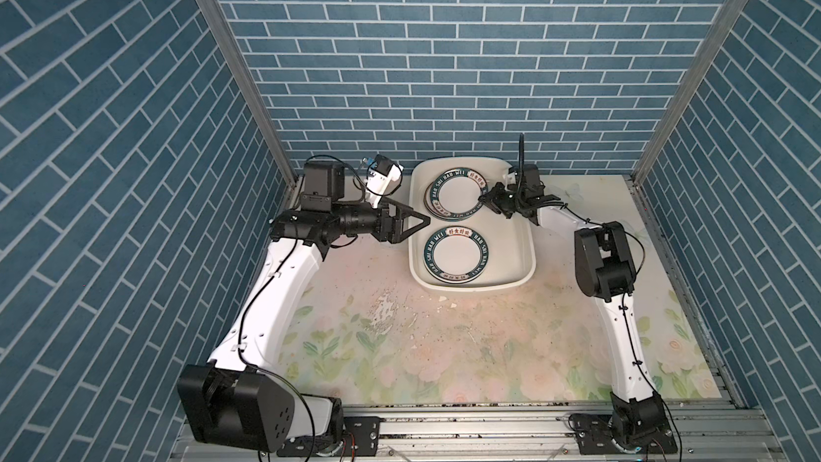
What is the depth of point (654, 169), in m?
1.205
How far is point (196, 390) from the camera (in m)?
0.391
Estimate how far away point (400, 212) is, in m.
0.631
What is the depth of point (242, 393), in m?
0.388
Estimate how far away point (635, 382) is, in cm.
66.3
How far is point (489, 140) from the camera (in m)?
1.155
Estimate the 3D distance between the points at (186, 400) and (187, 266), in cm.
47.3
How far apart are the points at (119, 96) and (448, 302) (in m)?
0.779
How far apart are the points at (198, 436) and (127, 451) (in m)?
0.374
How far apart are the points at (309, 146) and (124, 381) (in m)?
0.750
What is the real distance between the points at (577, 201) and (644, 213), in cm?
21.6
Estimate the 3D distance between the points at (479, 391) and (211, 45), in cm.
102.9
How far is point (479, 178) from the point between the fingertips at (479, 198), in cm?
6.9
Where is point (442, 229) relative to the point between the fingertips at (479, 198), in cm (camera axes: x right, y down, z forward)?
-11.0, 9.1, -4.3
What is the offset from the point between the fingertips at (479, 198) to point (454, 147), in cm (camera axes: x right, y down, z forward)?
-7.5, -16.5, 6.8
